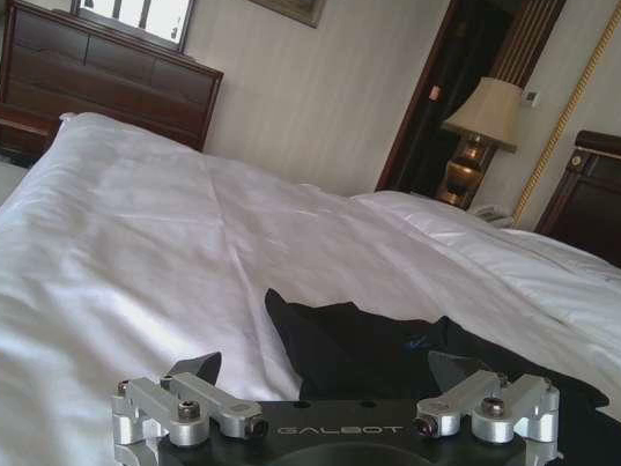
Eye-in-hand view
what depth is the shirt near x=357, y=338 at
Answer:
About 0.57 m from the camera.
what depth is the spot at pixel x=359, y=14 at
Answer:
About 3.41 m from the camera.
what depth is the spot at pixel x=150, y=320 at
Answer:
About 0.44 m from the camera.
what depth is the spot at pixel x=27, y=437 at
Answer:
About 0.27 m from the camera.
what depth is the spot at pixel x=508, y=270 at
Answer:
About 1.20 m from the camera.
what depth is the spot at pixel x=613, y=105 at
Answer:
About 2.17 m from the camera.
